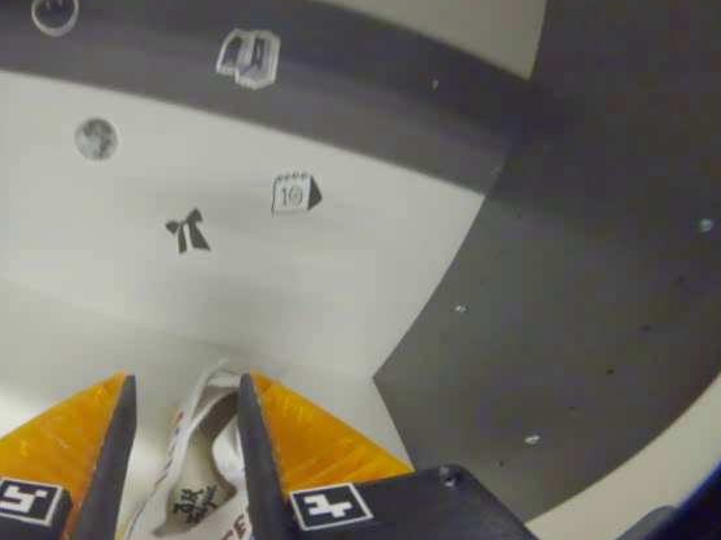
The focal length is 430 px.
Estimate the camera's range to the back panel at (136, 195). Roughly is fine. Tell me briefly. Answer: It's 0.30 m away.
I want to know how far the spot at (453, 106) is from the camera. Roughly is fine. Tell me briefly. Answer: 0.31 m, roughly.
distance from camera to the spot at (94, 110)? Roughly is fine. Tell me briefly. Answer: 0.25 m or so.
